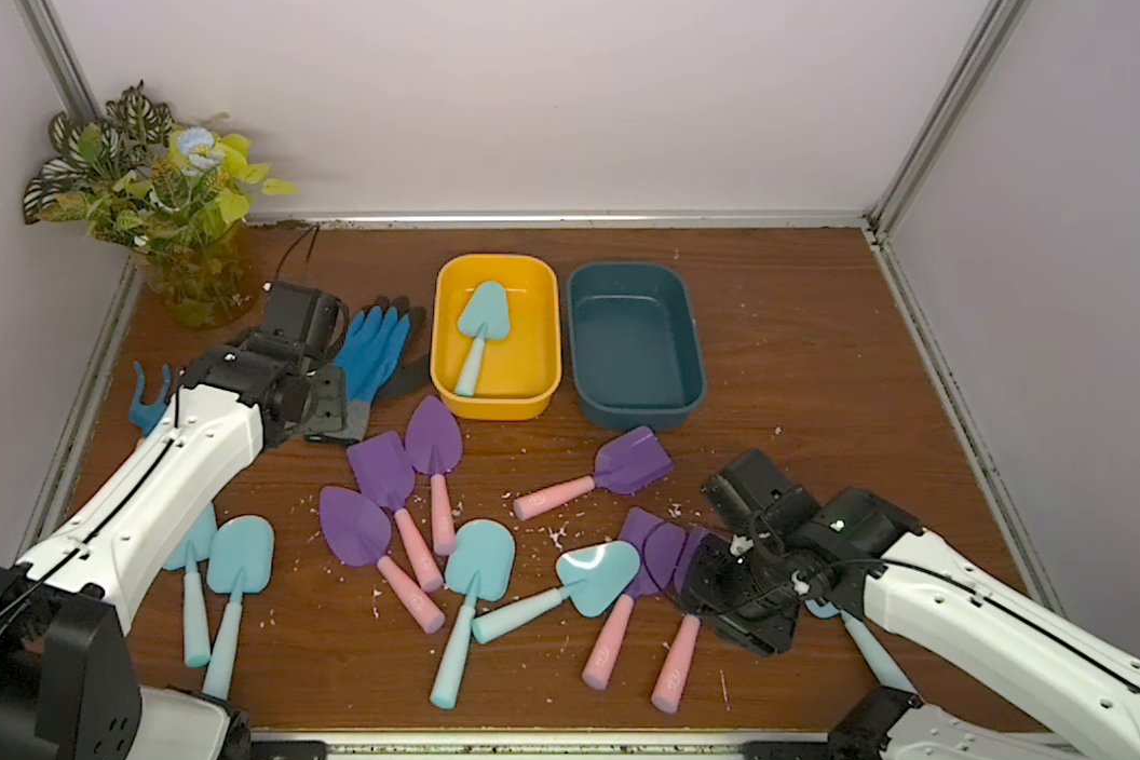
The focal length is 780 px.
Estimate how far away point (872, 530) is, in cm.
56.6
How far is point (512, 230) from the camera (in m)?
1.24
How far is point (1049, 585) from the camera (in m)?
0.92
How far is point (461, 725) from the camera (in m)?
0.79
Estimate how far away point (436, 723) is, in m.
0.79
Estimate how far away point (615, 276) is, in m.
1.08
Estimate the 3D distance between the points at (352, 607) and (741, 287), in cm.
69.7
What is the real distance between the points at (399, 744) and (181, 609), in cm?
27.1
